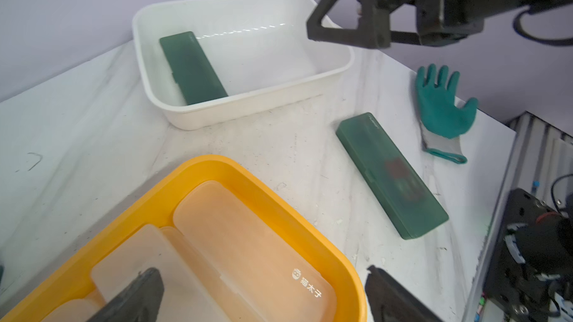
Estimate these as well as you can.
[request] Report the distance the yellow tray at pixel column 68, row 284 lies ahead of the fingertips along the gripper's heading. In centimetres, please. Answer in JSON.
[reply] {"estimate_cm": 6.7}
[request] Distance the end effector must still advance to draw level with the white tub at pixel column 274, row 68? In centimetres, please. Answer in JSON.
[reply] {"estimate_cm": 41.5}
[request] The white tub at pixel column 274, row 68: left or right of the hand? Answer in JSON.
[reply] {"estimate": "right"}
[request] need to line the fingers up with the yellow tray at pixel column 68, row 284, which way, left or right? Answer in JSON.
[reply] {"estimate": "left"}
